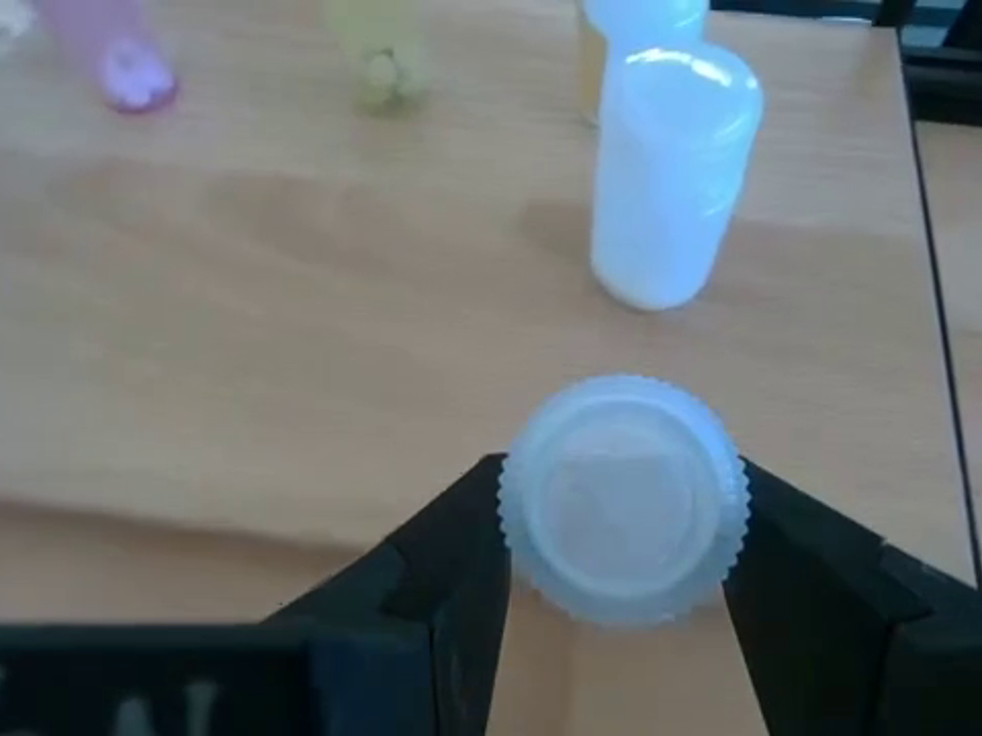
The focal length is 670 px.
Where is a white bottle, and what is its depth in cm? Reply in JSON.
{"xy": [686, 99], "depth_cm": 13.1}
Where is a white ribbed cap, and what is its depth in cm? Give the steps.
Location: (622, 473)
Edges: (623, 377), (623, 624)
Size in pixels = 624 - 377 = 247 px
Actual size ≈ 3.1 cm
Depth = focal length × actual size / size in pixels = 670 × 3.1 / 247 = 8.4 cm
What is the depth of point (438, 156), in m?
0.202
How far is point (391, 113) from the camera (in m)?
0.210
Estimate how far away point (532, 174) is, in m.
0.198
